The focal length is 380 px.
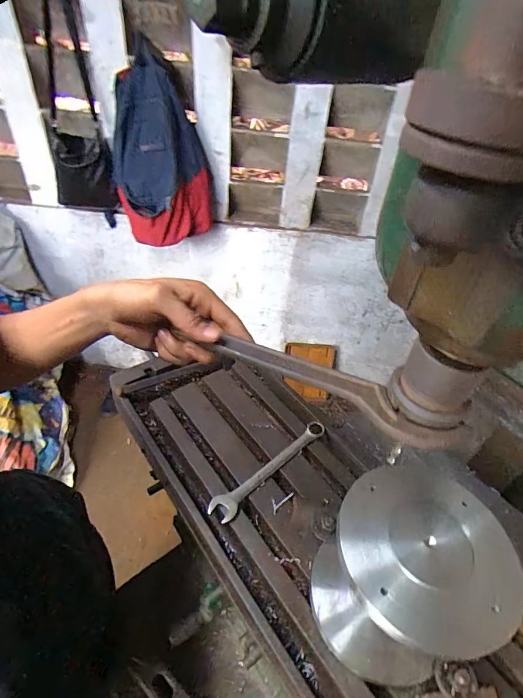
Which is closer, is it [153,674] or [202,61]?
[153,674]

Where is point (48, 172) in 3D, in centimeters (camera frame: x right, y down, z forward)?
(-72.8, -60.3, 130.6)

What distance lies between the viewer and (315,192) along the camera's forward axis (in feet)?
4.252

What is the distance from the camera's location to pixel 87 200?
4.424 feet

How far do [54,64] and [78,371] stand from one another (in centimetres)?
116.8

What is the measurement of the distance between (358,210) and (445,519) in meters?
1.201

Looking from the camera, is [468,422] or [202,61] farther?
[202,61]

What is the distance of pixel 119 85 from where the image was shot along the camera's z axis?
111.2 cm

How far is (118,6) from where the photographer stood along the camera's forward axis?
38.78 inches

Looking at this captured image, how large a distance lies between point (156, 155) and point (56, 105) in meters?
0.357

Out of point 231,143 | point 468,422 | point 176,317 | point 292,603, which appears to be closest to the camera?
point 176,317

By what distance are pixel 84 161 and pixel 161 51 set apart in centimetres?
41.5

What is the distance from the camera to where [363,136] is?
1.235m

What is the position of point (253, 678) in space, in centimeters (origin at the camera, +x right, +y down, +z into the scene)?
(-1.1, 44.9, 52.0)

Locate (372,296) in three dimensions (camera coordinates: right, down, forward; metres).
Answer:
(0.454, -0.216, 1.567)

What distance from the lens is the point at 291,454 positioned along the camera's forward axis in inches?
23.25

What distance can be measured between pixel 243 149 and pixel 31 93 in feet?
2.132

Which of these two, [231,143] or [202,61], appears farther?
[231,143]

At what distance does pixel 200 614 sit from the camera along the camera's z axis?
0.545 meters

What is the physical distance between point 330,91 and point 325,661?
1258 mm

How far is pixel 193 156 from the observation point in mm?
1187

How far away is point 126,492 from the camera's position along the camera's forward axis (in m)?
1.506

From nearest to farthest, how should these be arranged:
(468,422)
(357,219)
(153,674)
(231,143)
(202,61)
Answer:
1. (153,674)
2. (468,422)
3. (202,61)
4. (231,143)
5. (357,219)
